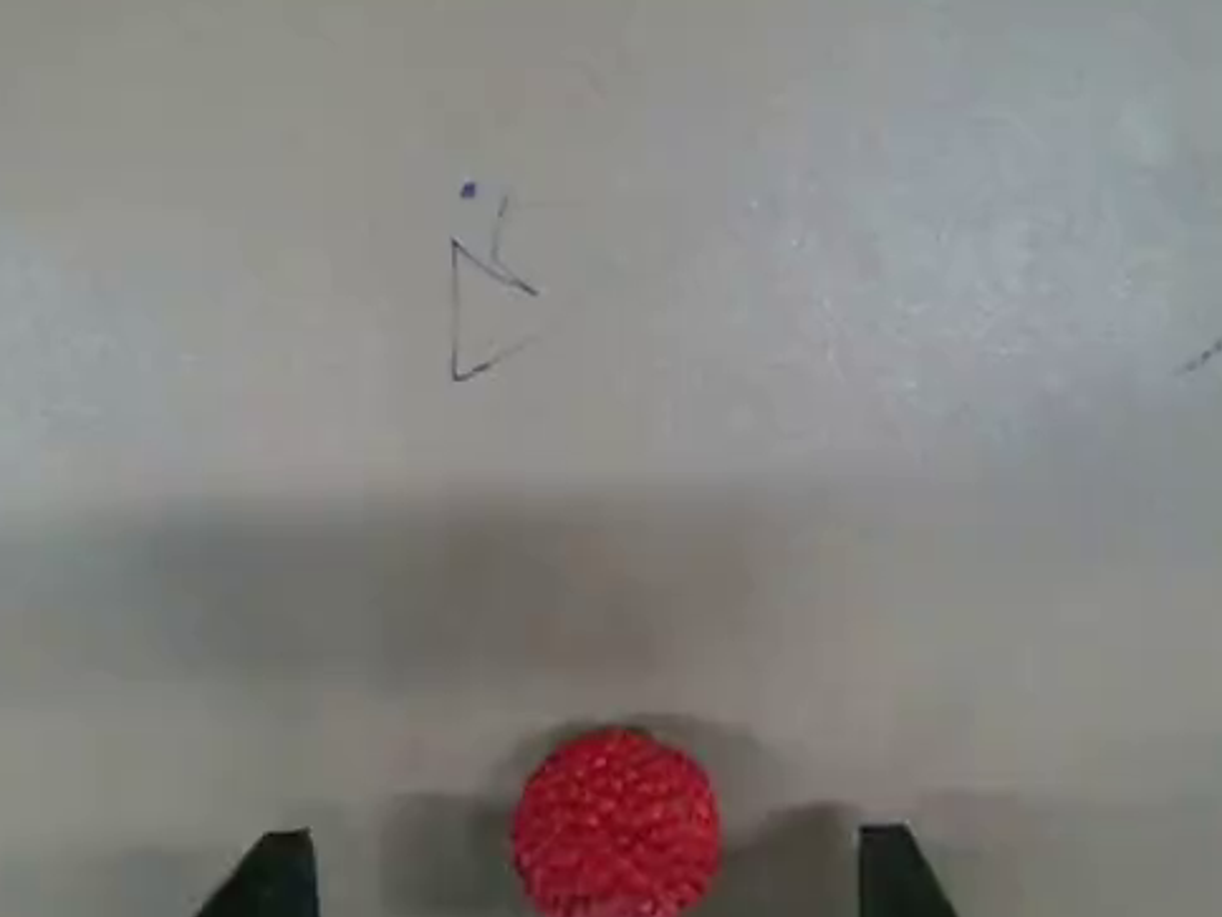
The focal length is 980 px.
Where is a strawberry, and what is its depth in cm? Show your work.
Pixel: (617, 834)
Edge pixels: (539, 913), (692, 759)
Apparent span = √((692 − 539)² + (913 − 759)²) = 217 px
True span ≈ 3.2 cm
Distance = focal length × true span / apparent span = 980 × 3.2 / 217 = 14.5 cm
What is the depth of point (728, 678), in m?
0.16
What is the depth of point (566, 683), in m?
0.16
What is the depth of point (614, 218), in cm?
15.4
